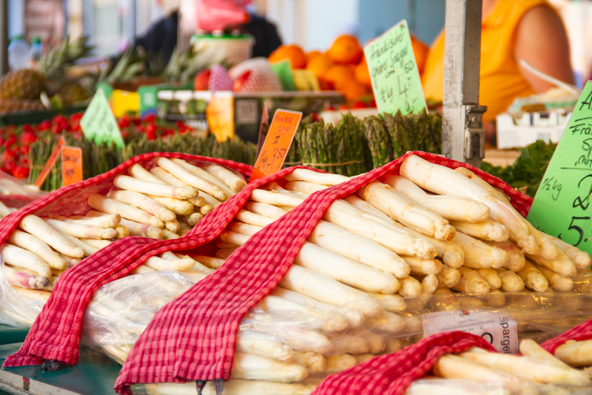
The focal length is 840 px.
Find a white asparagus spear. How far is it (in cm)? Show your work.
Position in the image: (357, 224)
Opposite edges: (256, 188), (436, 251)
Size in pixels = √((436 - 256)² + (251 - 188)²) = 191 px
Real size ≈ 19.7 cm
Depth = focal length × real size / size in pixels = 840 × 19.7 / 191 = 86.6 cm
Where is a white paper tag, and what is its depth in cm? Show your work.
Position in the image: (476, 326)
Opposite edges: (422, 317), (517, 336)
Size in pixels = √((517 - 422)² + (336 - 317)²) = 97 px
Real size ≈ 9.6 cm
Depth = focal length × real size / size in pixels = 840 × 9.6 / 97 = 83.1 cm
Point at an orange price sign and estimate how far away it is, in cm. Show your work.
Position in the image: (276, 143)
Opposite edges: (250, 181), (291, 111)
Size in pixels = √((291 - 250)² + (181 - 111)²) = 81 px
Real size ≈ 11.0 cm
Depth = focal length × real size / size in pixels = 840 × 11.0 / 81 = 114.1 cm
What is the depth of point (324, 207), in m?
0.885
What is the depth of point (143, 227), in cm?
104.5
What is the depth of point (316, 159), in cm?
117.7
